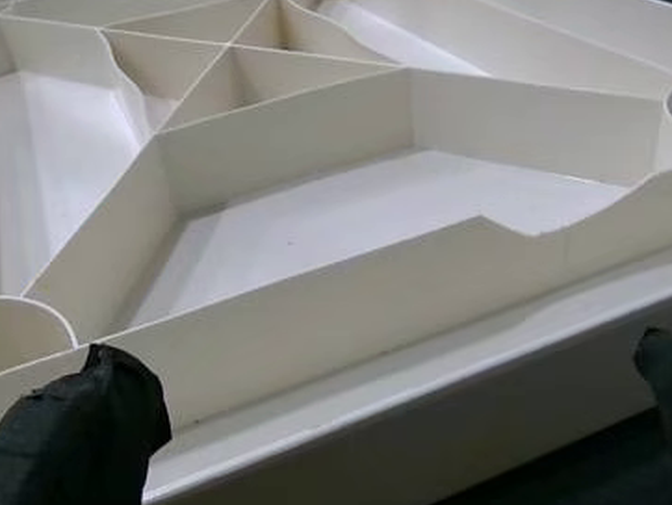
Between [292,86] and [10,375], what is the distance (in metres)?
0.209

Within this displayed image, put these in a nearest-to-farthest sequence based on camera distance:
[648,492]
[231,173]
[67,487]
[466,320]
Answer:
[67,487], [648,492], [466,320], [231,173]

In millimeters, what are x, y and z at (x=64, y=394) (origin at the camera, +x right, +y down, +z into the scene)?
(-30, 16, 83)

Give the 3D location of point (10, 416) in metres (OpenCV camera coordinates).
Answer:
(-0.034, 0.017, 0.079)

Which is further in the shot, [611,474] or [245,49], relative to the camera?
[245,49]

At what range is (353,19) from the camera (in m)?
0.456

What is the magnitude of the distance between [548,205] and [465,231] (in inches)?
3.24

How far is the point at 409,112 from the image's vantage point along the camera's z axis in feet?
0.956

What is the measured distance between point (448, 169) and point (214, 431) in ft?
0.483

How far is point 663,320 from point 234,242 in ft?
0.480

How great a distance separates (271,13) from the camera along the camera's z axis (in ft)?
1.278

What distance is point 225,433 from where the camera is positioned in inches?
6.69

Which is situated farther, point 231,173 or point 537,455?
point 231,173

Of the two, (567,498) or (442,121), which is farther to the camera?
(442,121)

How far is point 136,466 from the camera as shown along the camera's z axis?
91mm

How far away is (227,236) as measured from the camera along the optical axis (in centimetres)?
25.7

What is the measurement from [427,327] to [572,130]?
0.108 meters

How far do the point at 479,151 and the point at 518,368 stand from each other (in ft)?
0.512

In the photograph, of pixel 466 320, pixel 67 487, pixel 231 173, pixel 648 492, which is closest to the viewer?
pixel 67 487

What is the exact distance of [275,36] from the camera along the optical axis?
39.3 cm

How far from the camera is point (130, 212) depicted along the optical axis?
0.240m

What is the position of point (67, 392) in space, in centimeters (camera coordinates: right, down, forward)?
(-3.0, 1.6, 8.4)

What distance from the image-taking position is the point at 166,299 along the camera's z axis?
22.8 cm
